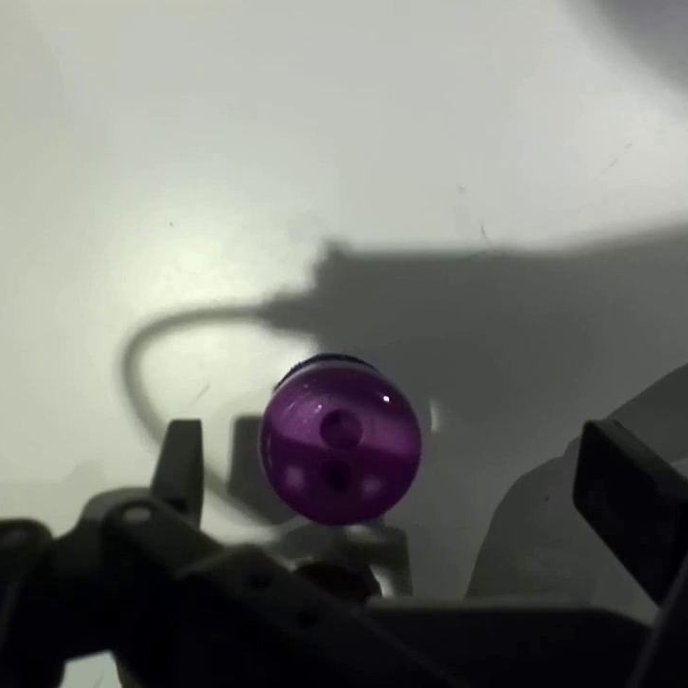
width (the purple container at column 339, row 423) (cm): 4.6
